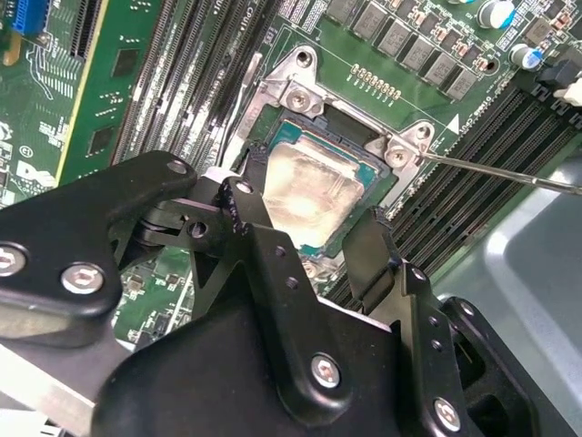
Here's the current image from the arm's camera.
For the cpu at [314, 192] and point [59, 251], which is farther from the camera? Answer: the cpu at [314, 192]
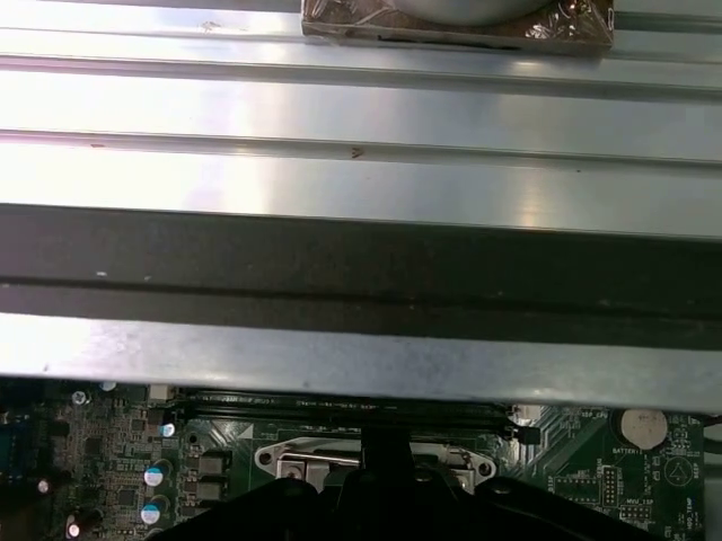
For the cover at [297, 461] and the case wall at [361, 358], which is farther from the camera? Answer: the cover
